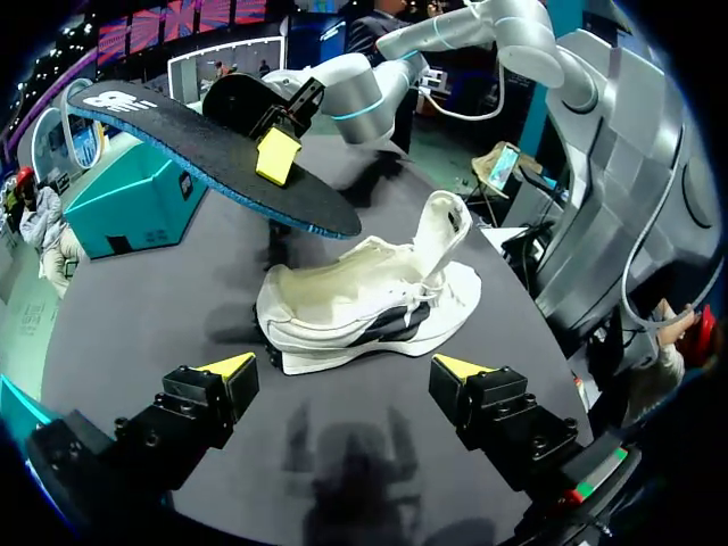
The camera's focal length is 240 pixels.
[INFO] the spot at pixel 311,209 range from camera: 5.9 in
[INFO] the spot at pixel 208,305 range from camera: 11.4 in
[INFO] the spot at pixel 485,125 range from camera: 142.3 in
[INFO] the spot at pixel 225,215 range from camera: 16.9 in
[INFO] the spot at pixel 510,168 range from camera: 68.9 in
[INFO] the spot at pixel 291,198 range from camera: 5.6 in
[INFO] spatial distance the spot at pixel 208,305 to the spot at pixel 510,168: 95.2 in
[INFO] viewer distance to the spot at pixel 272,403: 8.7 in
